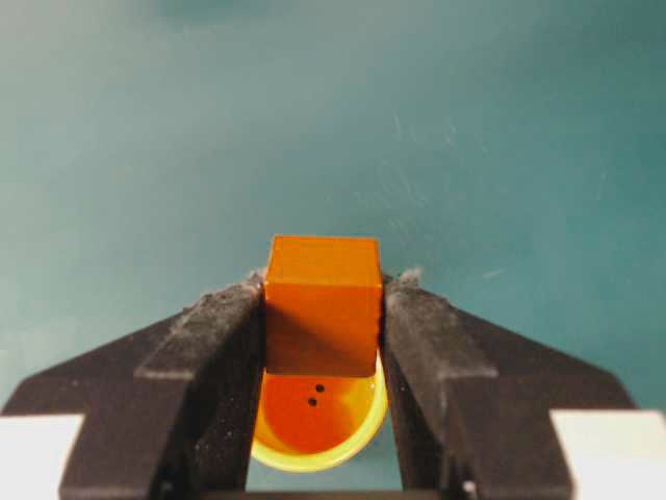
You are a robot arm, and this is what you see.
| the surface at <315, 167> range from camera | 0.332 meters. |
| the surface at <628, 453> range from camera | 0.077 meters. |
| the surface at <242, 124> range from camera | 0.341 meters. |
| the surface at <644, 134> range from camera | 0.326 meters. |
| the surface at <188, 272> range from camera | 0.320 meters. |
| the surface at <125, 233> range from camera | 0.328 meters. |
